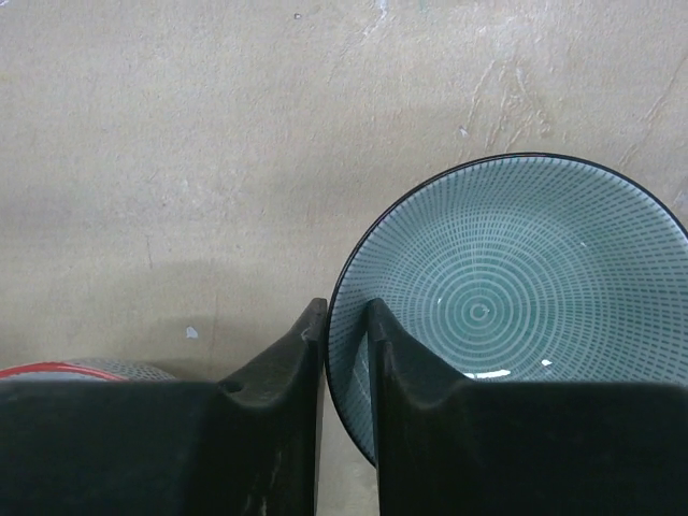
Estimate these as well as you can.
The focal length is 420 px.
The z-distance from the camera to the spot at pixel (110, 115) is 17.2 cm.
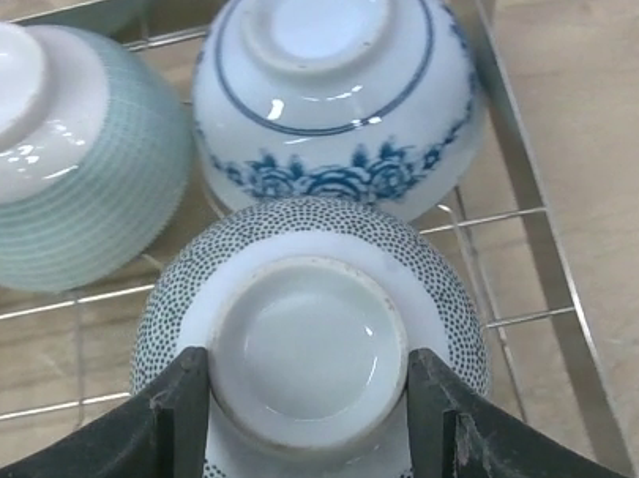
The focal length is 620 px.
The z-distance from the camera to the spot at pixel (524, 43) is 32.4 cm.
